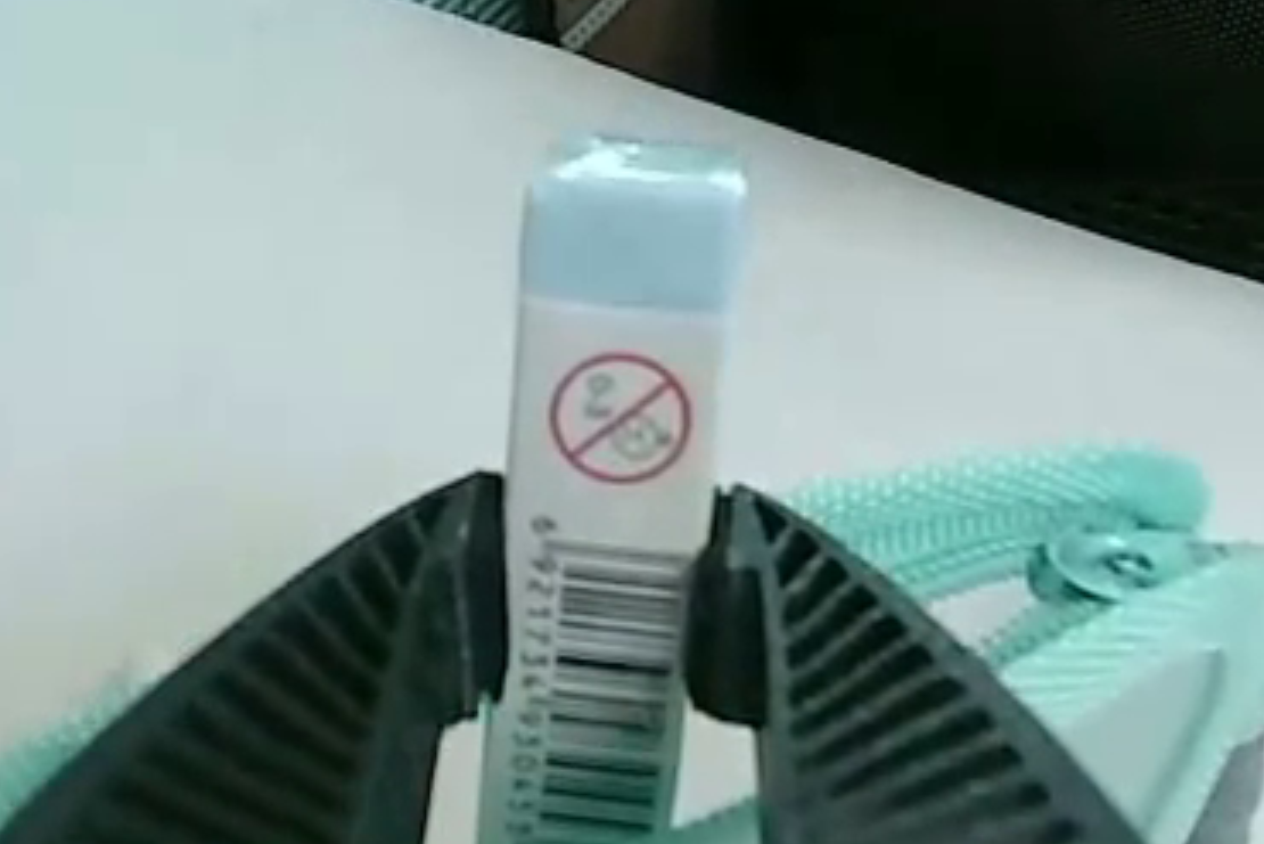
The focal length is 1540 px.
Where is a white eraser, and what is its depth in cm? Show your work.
Pixel: (616, 497)
Endpoints: (507, 509), (704, 527)
Apparent size = sqrt((704 - 507)^2 + (527 - 509)^2) = 198 px
Physical size: about 1.7 cm
Depth = focal length * physical size / apparent size = 1540 * 1.7 / 198 = 13.2 cm
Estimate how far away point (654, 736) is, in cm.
14.0
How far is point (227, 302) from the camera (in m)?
0.437
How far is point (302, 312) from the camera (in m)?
0.435
